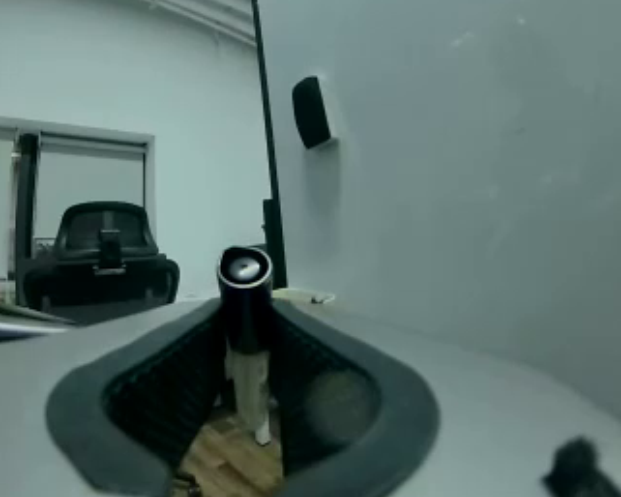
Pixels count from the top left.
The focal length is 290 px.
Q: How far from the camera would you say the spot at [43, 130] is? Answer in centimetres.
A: 120.6 cm
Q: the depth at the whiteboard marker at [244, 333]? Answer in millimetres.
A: 103 mm
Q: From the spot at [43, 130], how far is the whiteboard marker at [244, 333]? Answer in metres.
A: 2.037 m
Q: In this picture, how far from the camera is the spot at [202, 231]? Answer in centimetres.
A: 200.5 cm
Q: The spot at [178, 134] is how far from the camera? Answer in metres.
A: 1.826 m
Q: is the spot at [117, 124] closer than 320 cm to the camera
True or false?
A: true
